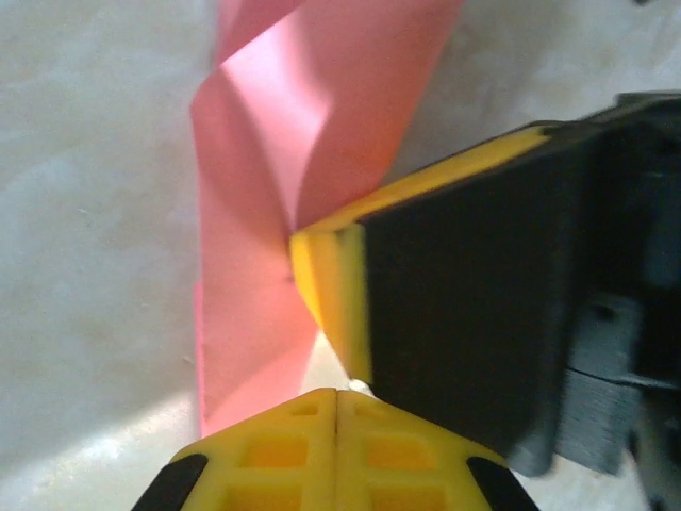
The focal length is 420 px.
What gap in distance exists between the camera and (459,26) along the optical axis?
12.3 cm

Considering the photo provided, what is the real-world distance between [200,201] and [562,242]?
75 mm

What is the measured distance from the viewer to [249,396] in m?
0.113

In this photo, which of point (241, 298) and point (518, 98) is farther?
point (518, 98)

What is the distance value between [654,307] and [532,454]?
1.25 inches

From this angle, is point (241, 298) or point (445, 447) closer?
point (445, 447)

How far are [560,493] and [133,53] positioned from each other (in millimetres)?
245

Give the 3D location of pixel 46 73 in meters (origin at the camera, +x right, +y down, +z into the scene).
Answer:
(-0.055, -0.036, 0.080)

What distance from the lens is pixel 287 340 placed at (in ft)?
0.378

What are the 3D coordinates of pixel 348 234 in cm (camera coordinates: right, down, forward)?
(0.3, -0.4, 7.3)

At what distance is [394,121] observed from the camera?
0.387 feet

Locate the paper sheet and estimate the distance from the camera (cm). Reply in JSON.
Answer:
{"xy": [271, 138], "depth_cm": 10.1}

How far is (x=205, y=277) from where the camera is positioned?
0.101 m

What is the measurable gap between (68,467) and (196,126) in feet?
0.272

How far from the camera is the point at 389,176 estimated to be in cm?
12.1

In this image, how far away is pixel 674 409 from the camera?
0.216 feet

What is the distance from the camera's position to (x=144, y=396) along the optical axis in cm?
10.0

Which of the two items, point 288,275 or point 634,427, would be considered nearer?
point 634,427
